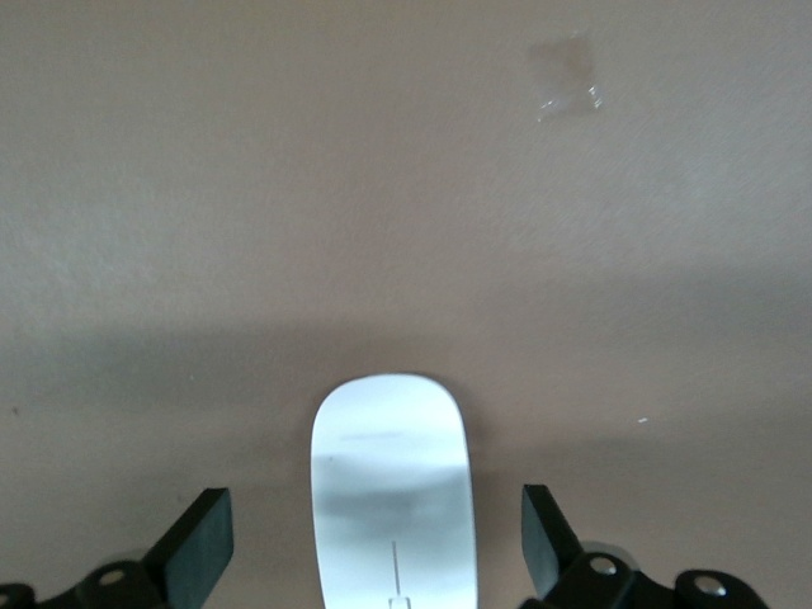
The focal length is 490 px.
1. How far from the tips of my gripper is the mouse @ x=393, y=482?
16 millimeters
